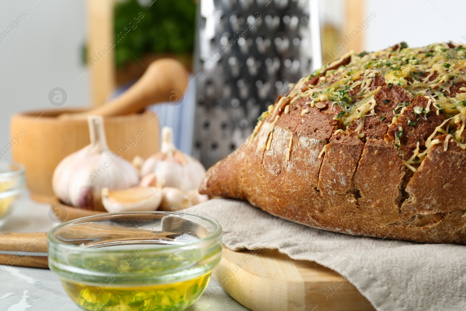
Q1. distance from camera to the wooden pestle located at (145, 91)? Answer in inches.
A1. 19.9 in

